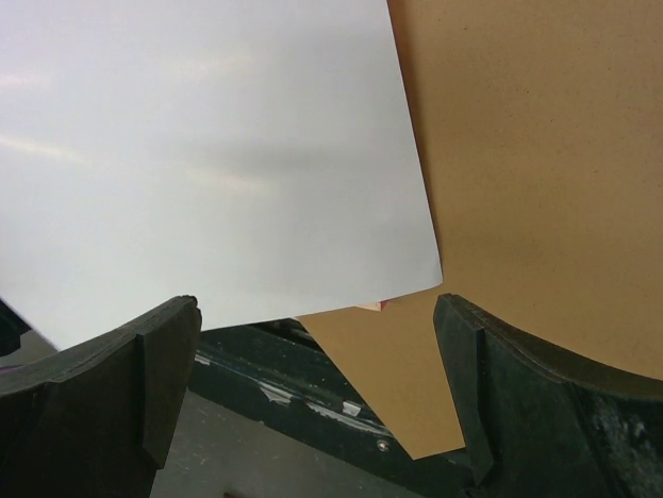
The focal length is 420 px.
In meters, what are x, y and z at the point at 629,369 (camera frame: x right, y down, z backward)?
(0.177, 0.072, -0.244)

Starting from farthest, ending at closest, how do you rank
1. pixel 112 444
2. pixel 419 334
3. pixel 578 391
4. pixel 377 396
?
1. pixel 377 396
2. pixel 419 334
3. pixel 112 444
4. pixel 578 391

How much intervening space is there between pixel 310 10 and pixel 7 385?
23.8 centimetres

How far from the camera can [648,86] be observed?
0.19 m

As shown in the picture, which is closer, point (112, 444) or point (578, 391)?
point (578, 391)

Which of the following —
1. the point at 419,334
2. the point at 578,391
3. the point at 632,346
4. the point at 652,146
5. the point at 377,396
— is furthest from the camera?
the point at 377,396

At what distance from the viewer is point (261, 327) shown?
38.2cm

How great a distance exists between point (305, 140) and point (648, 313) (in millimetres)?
224

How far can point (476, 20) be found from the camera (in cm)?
20.7

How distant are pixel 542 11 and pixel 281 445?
0.43 m

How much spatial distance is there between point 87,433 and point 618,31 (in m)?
0.25

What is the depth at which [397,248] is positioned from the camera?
0.914 feet

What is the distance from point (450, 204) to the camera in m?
0.25

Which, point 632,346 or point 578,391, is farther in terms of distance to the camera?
point 632,346

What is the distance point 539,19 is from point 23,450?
0.24 metres

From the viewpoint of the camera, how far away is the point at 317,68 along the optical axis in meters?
0.25

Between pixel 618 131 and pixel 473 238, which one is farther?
pixel 473 238

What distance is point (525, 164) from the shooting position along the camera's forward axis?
0.22m

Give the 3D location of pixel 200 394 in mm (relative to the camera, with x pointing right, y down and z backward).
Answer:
(-146, 162, -465)

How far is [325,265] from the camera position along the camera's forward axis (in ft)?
1.01

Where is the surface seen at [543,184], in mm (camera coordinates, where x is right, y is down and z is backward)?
(115, -35, -224)

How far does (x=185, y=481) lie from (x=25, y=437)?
2.008ft

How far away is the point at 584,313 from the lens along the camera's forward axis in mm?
242
